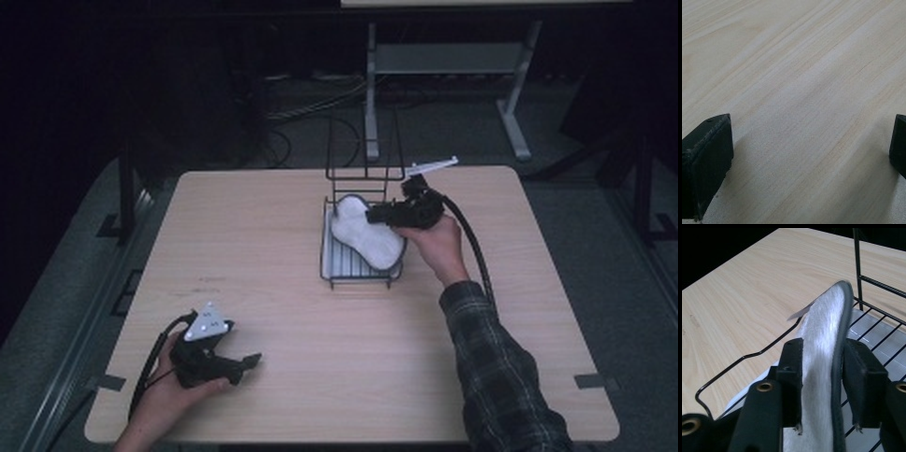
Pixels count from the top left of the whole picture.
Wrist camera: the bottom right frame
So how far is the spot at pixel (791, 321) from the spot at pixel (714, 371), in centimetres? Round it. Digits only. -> 12
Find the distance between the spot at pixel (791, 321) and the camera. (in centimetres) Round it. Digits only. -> 29
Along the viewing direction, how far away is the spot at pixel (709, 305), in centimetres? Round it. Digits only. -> 38
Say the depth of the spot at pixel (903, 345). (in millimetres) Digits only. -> 194
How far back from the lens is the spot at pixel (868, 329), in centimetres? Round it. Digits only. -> 21
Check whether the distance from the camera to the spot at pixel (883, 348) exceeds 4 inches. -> Yes
